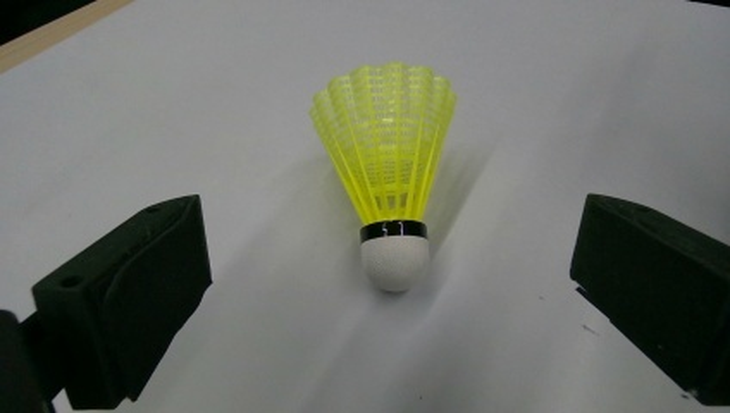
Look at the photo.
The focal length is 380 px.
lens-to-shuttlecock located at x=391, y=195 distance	0.14 m
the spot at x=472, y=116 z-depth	0.21 m
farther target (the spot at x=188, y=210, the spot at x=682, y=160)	The spot at x=682, y=160
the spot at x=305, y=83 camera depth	0.24 m
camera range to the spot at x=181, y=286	0.08 m
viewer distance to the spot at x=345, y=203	0.18 m
